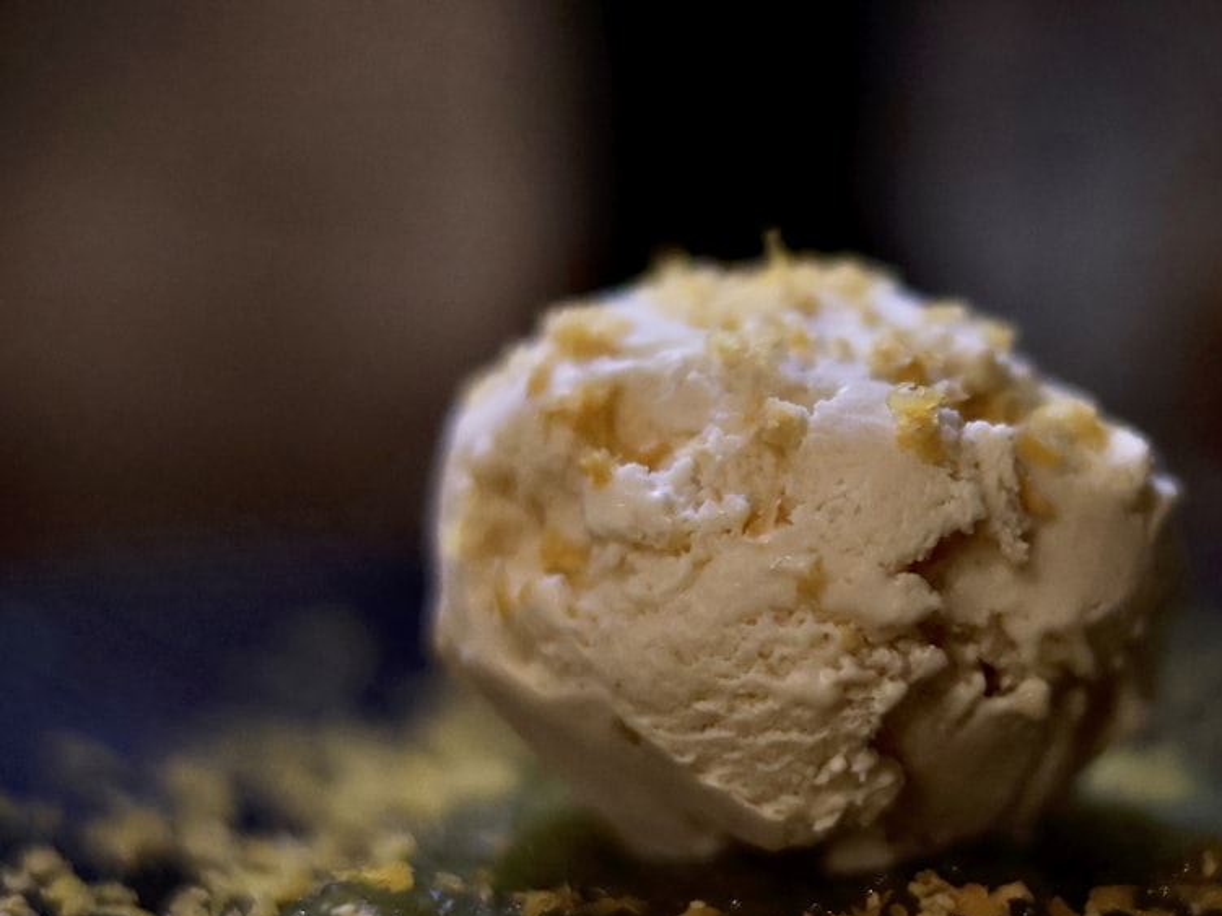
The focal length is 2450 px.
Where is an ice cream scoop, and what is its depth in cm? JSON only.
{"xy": [793, 558], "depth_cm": 17.9}
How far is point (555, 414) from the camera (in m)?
0.187
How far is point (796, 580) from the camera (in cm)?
17.9
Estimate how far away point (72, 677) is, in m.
0.243
